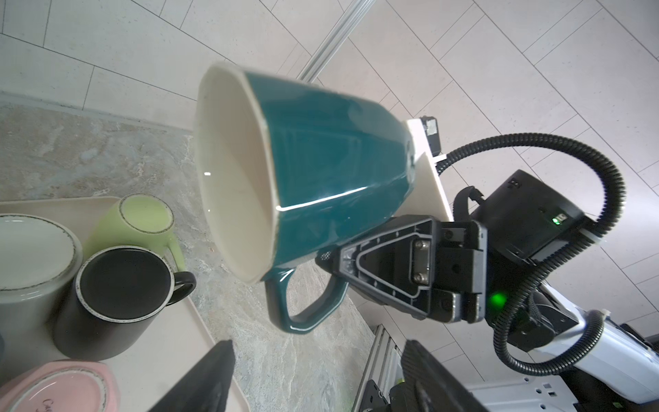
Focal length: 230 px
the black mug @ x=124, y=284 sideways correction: left 18.8 cm
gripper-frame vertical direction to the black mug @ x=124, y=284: down
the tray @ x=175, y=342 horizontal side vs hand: left
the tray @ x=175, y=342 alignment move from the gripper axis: left 19.2 cm, down 19.3 cm
